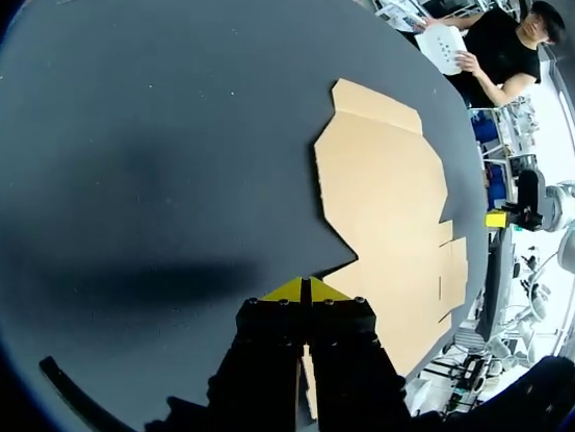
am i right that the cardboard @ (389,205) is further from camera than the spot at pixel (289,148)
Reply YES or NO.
YES.
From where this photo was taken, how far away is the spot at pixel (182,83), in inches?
About 5 inches.
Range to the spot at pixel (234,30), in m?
Roughly 0.14 metres from the viewpoint.
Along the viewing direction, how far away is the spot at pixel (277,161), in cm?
The spot at pixel (277,161) sits about 15 centimetres away.
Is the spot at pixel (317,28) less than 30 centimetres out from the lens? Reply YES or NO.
YES.
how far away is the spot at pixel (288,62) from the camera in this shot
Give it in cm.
That's 16 centimetres.
